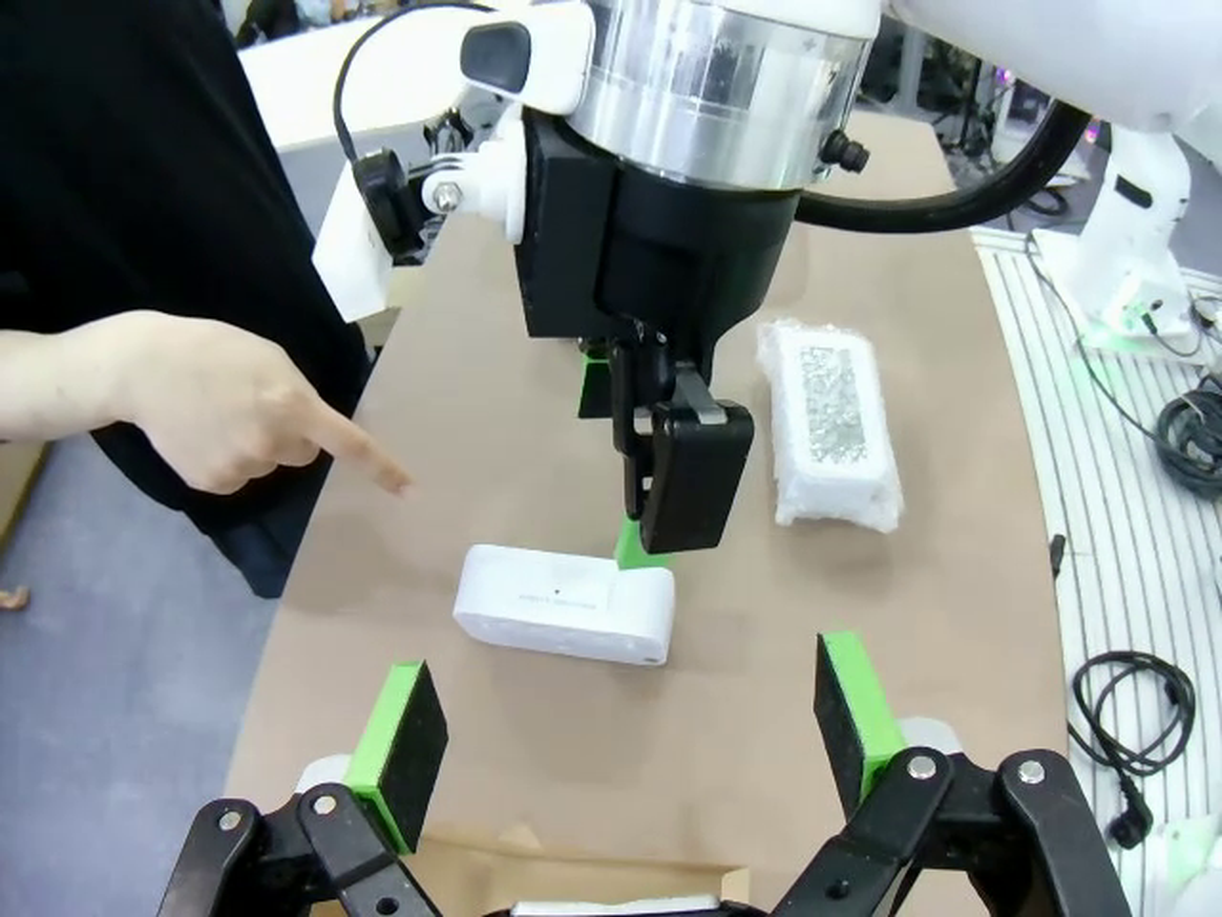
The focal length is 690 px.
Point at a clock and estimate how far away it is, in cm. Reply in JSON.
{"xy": [568, 604], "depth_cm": 40.8}
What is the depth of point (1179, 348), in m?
0.724
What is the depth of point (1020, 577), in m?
0.463
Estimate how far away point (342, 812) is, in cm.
9.0
